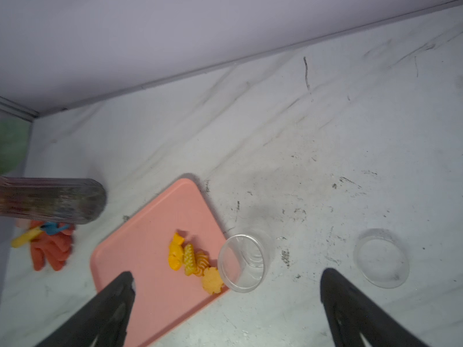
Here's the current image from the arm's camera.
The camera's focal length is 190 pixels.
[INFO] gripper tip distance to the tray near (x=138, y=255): 40 cm
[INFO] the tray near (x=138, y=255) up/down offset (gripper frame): down: 26 cm
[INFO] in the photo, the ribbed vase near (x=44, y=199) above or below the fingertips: above
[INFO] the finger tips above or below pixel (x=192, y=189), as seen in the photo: below
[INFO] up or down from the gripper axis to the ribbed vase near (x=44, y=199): down
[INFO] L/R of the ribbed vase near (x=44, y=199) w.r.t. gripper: left
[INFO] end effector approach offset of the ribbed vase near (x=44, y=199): 24 cm
